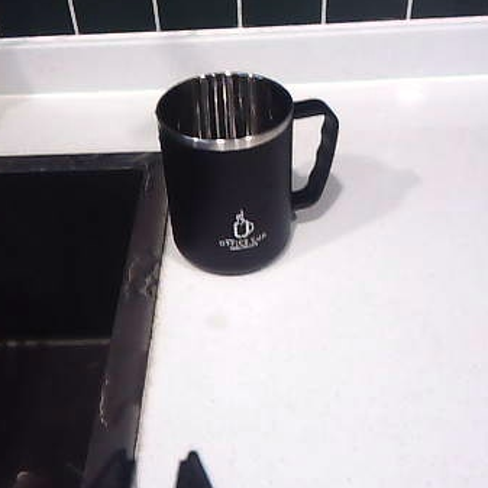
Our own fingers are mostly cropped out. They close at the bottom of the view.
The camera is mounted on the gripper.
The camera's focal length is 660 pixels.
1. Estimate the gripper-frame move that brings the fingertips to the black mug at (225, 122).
Right by 3 mm, down by 95 mm, forward by 354 mm.
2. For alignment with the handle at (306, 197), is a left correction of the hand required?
No.
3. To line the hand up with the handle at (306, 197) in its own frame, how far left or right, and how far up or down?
Right by 60 mm, down by 144 mm.
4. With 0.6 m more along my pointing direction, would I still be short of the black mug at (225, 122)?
No.
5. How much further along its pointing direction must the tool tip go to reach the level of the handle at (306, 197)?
338 mm.
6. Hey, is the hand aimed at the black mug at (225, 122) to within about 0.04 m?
No.
